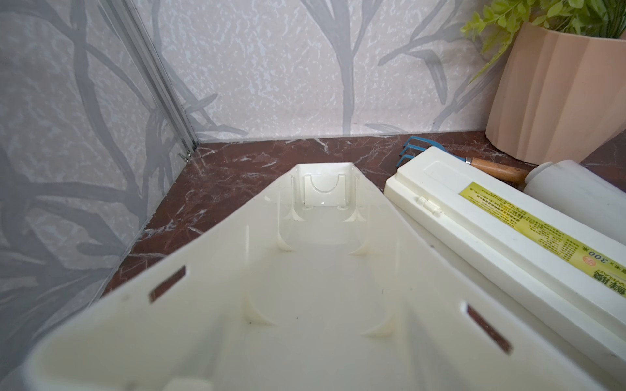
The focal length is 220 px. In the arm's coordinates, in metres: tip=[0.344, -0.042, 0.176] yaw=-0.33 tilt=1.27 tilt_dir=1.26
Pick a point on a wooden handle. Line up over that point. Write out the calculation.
Wooden handle: pixel (512, 174)
Going straight down, the gripper lands at: (321, 383)
Gap right in the picture ≈ 0.317 m
Gap up in the picture ≈ 0.243 m
Picture right, in the arm's axes = (cos(yaw), sin(yaw)) = (cos(-0.33), sin(-0.33)) = (0.946, -0.324)
Picture up, in the arm's axes = (-sin(yaw), cos(yaw)) = (0.324, 0.946)
Move = gap right * picture right + gap up * picture up = 0.317 * (0.946, -0.324) + 0.243 * (0.324, 0.946) = (0.379, 0.127) m
New position = tip + move = (0.344, -0.042) + (0.379, 0.127) = (0.723, 0.085) m
Distance to move = sqrt(0.379^2 + 0.127^2) = 0.400 m
Already lined up (within 0.02 m)? 0.400 >= 0.02, so no
